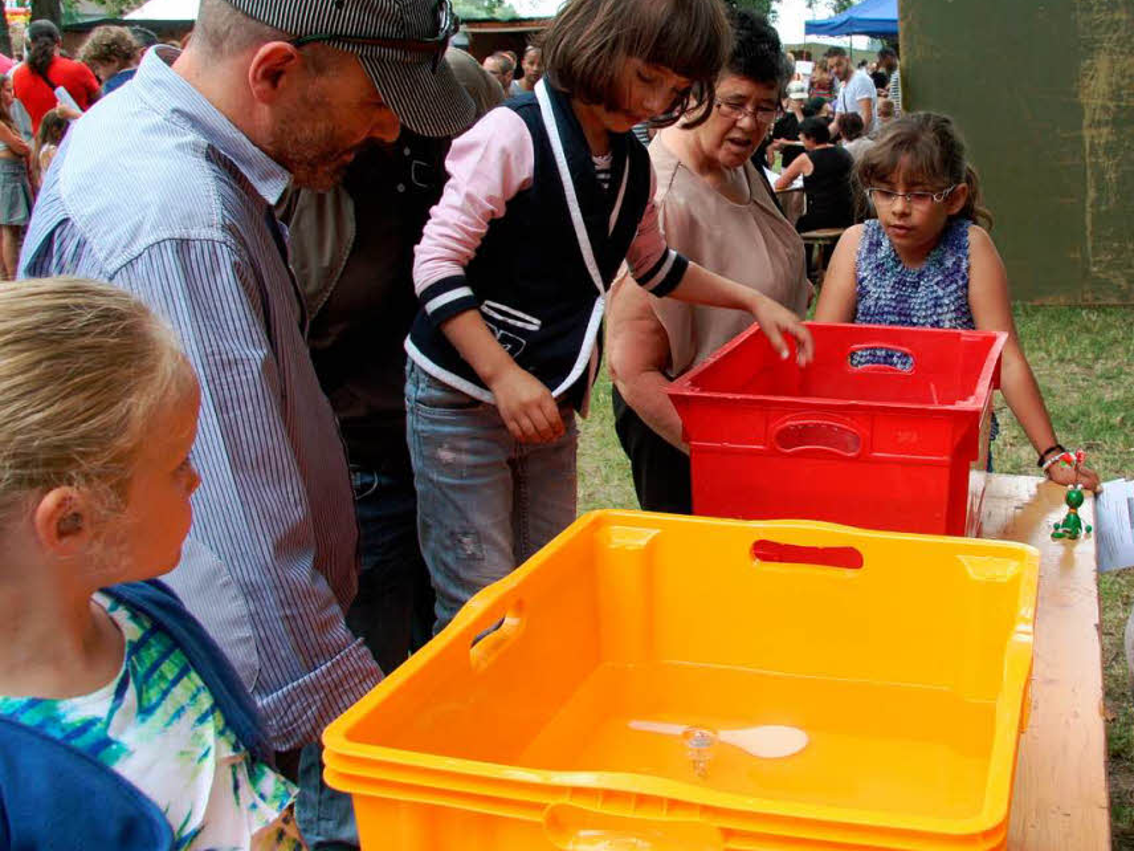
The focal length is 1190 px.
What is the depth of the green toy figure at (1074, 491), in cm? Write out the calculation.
Edge pixels: (1070, 450), (1070, 540)
True size ≈ 16.2 cm
Size in pixels = 540 - 450 = 90 px
Depth = focal length × true size / size in pixels = 1190 × 16.2 / 90 = 214.2 cm
